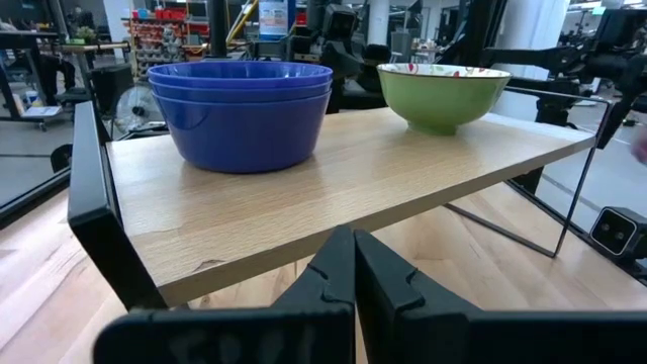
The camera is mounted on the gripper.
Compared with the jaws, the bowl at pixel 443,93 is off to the right.
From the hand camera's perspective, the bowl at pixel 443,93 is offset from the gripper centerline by 3.5 centimetres up.
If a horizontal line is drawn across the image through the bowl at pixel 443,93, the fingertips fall below it.
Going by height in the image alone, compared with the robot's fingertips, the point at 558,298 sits lower.
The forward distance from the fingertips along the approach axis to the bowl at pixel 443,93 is 17.7 centimetres.
